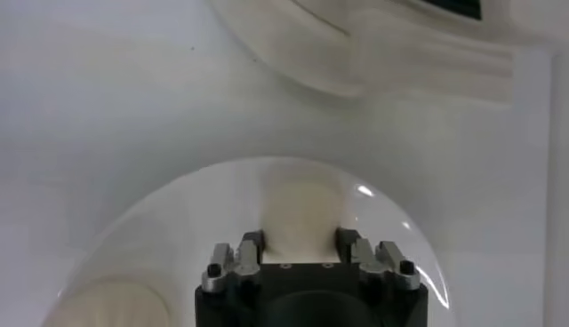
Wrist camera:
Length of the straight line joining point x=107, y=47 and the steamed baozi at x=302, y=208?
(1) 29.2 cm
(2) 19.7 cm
2
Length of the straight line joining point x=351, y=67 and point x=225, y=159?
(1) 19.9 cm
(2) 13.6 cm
2
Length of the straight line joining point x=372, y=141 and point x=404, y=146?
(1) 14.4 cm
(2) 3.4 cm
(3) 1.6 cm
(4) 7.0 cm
2
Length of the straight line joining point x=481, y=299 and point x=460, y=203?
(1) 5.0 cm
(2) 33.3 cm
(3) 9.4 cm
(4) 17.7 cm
3
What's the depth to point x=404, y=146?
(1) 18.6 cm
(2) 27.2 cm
2
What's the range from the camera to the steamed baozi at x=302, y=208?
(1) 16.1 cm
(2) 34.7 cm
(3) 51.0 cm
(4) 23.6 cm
4
